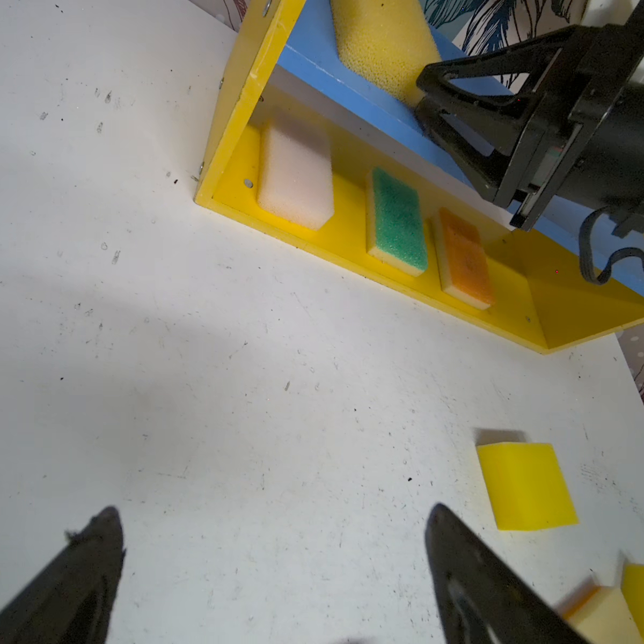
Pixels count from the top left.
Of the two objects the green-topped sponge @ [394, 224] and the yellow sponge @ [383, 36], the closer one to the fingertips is the yellow sponge.
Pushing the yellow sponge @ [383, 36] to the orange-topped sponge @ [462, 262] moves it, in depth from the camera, farther
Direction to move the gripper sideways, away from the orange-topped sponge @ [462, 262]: left.
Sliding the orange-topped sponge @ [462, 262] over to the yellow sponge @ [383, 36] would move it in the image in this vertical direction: up.
